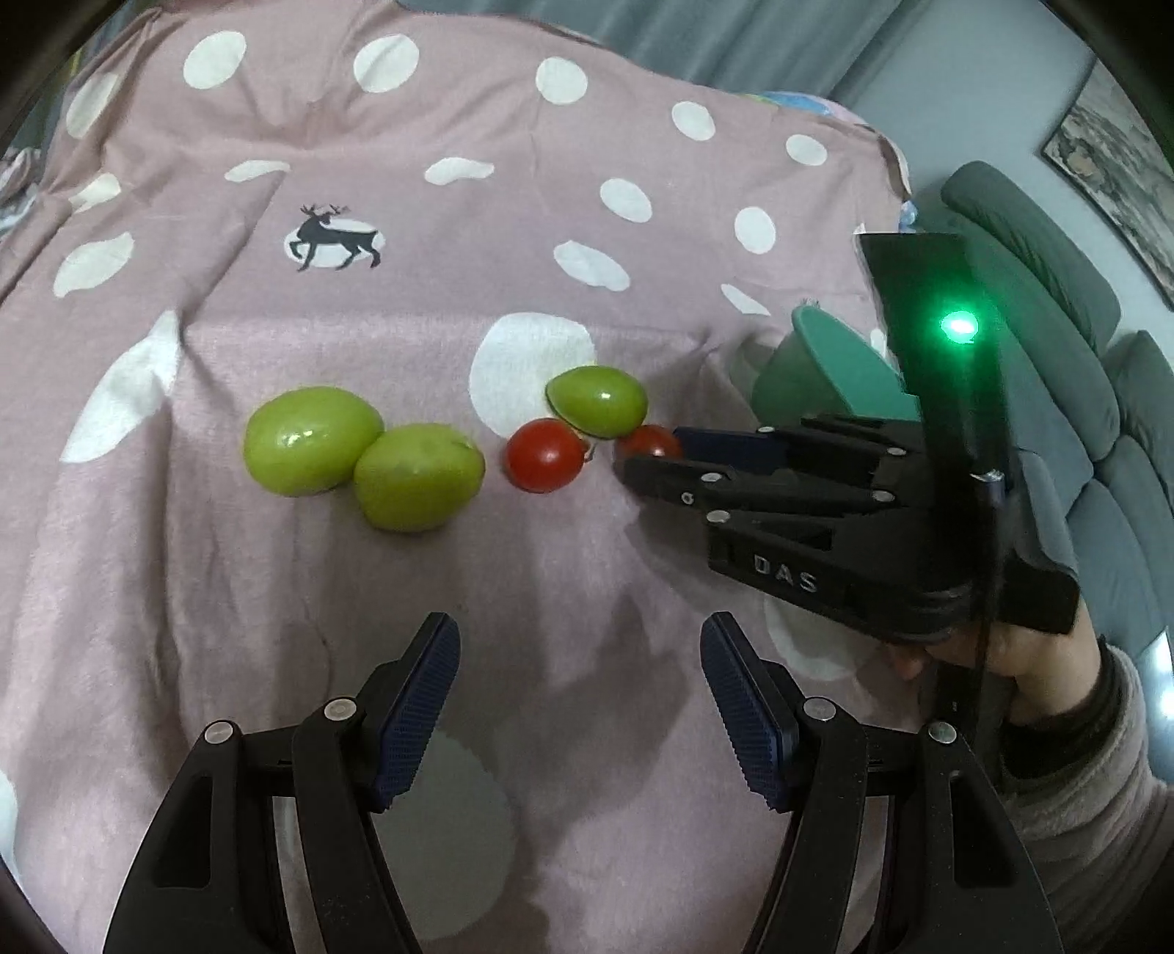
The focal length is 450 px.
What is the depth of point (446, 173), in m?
0.33
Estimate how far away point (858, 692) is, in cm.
16.8
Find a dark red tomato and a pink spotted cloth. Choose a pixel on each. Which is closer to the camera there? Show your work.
Dark red tomato: at (544, 455), depth ≈ 17.0 cm
Pink spotted cloth: at (560, 207), depth ≈ 36.8 cm
Depths: 17.0 < 36.8
Closer: dark red tomato
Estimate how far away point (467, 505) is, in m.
0.15
